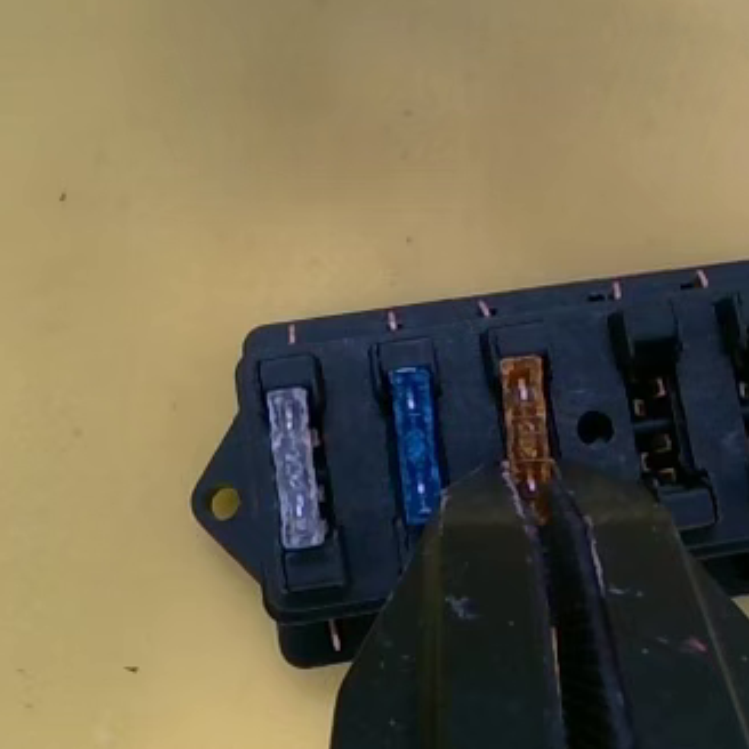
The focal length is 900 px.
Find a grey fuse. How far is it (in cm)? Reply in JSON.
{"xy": [302, 528], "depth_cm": 11.1}
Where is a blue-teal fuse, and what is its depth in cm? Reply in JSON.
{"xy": [414, 414], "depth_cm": 11.6}
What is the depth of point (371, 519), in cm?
11.5
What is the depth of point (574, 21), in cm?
15.7
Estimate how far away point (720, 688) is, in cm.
6.3
